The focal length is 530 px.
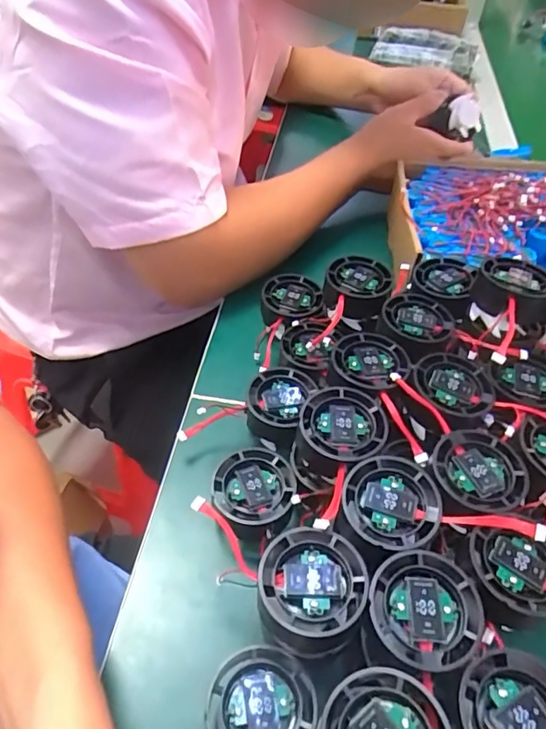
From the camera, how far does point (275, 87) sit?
734mm

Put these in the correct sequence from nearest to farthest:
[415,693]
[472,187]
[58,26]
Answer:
[415,693]
[58,26]
[472,187]

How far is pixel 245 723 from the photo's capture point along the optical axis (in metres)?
0.251

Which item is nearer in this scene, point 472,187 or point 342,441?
point 342,441

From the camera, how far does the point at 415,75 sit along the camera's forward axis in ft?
1.992

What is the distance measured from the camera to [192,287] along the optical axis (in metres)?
0.483

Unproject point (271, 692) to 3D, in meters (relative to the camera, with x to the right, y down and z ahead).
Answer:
(-0.001, 0.159, 0.257)

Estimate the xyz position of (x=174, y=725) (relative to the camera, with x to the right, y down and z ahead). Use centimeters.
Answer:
(-5.2, 19.0, 27.8)

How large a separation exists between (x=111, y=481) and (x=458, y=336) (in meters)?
0.758

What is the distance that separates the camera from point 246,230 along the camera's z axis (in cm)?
45.6

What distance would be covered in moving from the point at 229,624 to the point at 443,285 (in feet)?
0.935

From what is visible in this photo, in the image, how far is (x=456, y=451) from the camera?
1.025ft

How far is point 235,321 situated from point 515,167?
328mm

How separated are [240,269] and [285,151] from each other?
0.330 meters

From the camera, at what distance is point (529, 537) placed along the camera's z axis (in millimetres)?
274

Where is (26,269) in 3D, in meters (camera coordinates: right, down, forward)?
(-0.267, -0.103, 0.572)

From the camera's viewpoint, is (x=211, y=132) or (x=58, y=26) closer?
(x=58, y=26)

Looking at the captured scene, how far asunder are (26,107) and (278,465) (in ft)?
1.079

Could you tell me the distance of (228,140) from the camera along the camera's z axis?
1.561ft

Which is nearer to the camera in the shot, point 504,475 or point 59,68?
point 504,475

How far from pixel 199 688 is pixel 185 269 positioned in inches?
12.35

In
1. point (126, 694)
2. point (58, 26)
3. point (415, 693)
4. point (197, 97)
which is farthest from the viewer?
point (197, 97)

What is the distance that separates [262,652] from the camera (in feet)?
0.891
